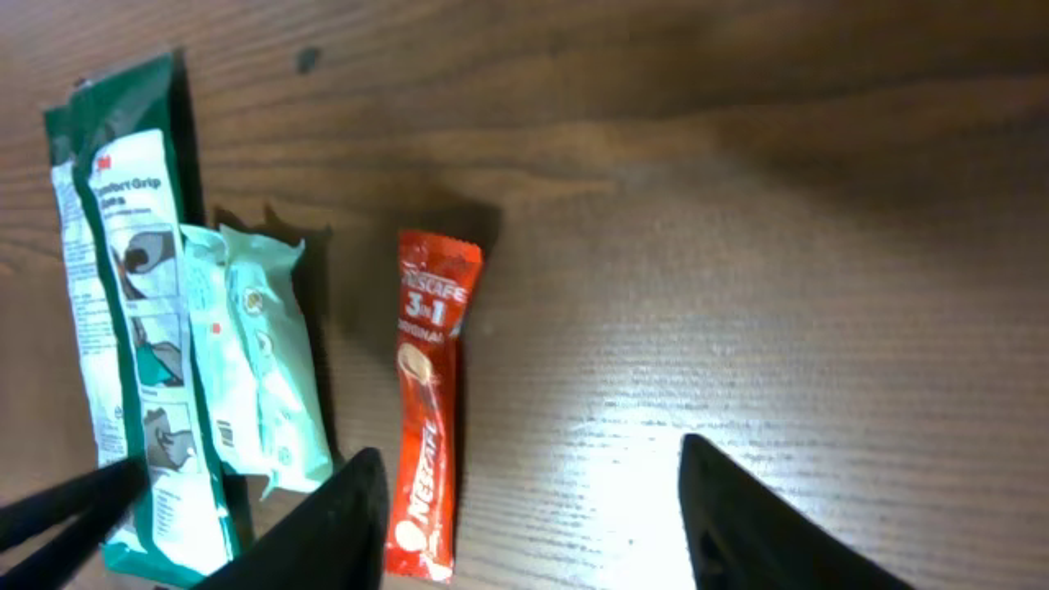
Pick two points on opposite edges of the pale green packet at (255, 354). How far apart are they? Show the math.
Real span ≈ 12.4 cm
Opposite edges: (240, 232), (273, 488)
Span in the image = √((273 − 240)² + (488 − 232)²) = 258 px
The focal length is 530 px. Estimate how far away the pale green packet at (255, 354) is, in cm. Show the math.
Depth = focal length × real span / span in the image = 530 × 12.4 / 258 = 25.5 cm
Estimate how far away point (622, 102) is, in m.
0.180
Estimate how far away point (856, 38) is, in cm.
14.9
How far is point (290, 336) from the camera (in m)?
0.234
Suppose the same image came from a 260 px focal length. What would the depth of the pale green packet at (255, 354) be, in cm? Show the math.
Depth = focal length × real span / span in the image = 260 × 12.4 / 258 = 12.5 cm
